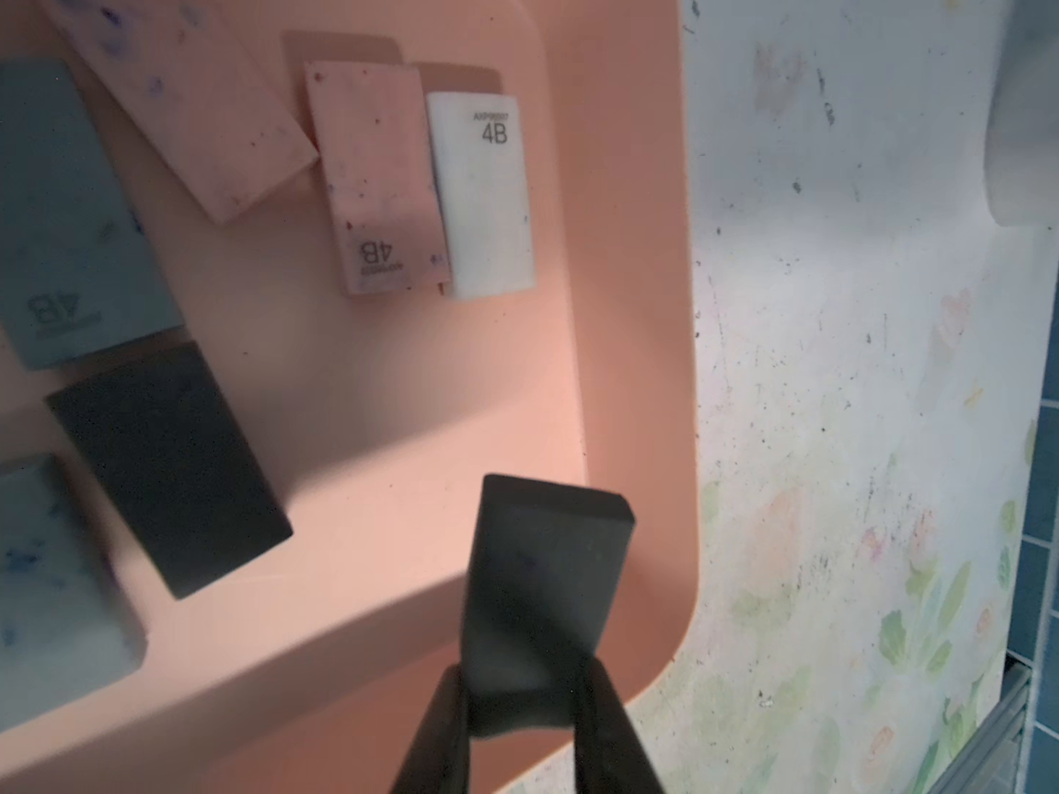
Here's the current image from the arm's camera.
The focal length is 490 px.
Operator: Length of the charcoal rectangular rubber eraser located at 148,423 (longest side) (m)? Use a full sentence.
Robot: The actual length of the charcoal rectangular rubber eraser located at 148,423 is close to 0.05 meters.
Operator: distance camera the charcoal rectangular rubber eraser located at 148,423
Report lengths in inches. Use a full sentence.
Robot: Looking through the camera, the charcoal rectangular rubber eraser located at 148,423 is about 4 inches away.
